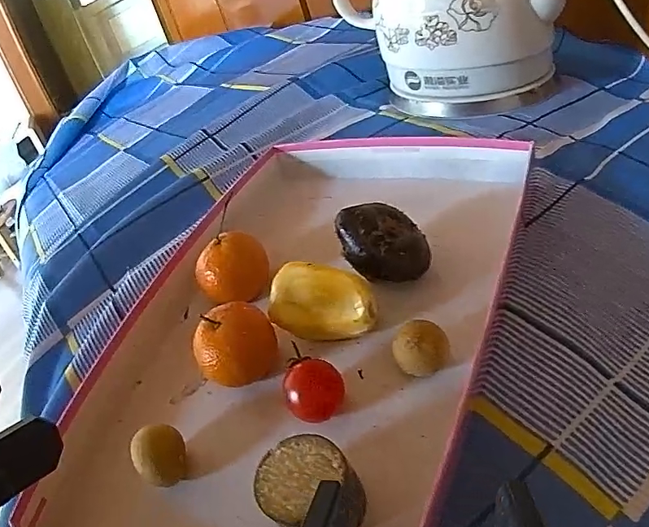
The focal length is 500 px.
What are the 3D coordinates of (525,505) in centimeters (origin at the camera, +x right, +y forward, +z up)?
(4.2, 9.0, -5.1)

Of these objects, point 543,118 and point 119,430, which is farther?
point 543,118

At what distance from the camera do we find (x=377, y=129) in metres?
0.40

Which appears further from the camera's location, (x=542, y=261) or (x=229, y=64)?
(x=229, y=64)

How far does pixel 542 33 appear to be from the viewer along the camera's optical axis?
346 mm

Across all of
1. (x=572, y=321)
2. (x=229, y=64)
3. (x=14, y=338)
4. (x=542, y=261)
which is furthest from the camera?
(x=14, y=338)

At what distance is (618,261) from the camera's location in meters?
0.23

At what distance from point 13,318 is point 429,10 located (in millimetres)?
2047

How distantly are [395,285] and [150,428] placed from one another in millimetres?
138

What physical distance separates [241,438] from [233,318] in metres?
0.05

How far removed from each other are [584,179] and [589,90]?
15.8 centimetres

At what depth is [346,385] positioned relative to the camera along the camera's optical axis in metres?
0.22

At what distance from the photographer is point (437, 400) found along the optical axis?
19.5cm

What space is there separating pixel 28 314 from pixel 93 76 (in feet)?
13.89

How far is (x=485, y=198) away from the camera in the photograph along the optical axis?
285 mm

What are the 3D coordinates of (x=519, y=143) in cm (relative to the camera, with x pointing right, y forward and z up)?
(11.0, 27.4, 7.4)

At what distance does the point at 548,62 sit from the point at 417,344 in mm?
312

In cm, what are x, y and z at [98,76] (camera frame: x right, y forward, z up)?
(-201.3, 387.2, 169.7)

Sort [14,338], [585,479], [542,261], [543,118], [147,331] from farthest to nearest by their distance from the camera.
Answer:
[14,338], [543,118], [147,331], [542,261], [585,479]

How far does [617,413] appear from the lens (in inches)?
6.63

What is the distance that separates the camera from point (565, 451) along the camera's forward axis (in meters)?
0.16

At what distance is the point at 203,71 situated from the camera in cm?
78.2
